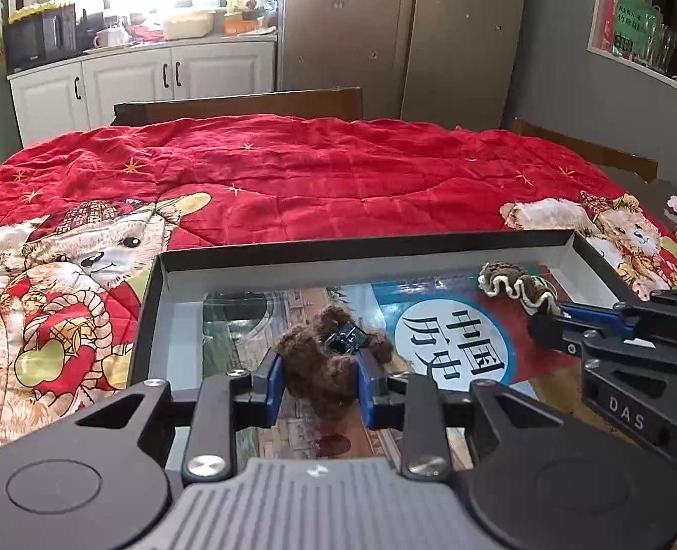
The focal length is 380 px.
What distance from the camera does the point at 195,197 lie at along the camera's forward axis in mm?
323

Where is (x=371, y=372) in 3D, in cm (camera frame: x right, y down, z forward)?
(1.1, 3.2, 12.3)

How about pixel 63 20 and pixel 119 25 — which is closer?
pixel 63 20

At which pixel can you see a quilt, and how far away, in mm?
(303,181), 359 mm

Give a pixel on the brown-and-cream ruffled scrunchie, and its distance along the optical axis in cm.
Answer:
[518,288], 22.9 cm

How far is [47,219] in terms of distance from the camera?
10.68 inches

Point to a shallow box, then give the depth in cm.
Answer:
(592, 258), 25.7 cm

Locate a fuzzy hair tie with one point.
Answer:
(323, 375)

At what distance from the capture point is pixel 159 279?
19.5 cm

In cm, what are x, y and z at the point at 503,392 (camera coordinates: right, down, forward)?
(4.5, 3.2, 9.2)

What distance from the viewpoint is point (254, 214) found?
1.000 feet

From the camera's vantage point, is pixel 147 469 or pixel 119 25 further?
pixel 119 25

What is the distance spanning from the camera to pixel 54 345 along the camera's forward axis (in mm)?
182

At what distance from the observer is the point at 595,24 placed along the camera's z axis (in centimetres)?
83.6

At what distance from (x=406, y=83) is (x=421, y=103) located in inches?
3.94

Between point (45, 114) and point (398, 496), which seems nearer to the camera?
point (398, 496)

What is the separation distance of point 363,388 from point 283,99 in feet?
2.04

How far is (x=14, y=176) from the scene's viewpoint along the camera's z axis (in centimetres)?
32.9

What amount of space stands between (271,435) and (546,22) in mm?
1604

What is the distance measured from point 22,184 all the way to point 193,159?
0.22 metres

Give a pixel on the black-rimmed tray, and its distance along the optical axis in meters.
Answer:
(374,242), 0.233 meters

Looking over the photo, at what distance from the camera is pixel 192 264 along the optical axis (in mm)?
208

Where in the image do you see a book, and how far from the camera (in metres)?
(455, 344), 0.214 metres
